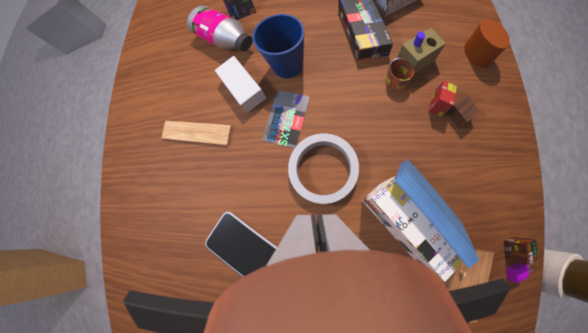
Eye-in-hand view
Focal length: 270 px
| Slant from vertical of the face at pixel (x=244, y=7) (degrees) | 20 |
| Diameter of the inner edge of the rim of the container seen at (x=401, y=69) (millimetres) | 37 |
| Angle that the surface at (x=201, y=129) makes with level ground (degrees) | 0 |
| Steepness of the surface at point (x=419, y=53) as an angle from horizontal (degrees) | 0 |
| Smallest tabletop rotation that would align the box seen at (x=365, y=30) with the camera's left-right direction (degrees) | 78 |
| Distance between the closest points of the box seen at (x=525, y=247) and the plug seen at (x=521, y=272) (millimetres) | 13 |
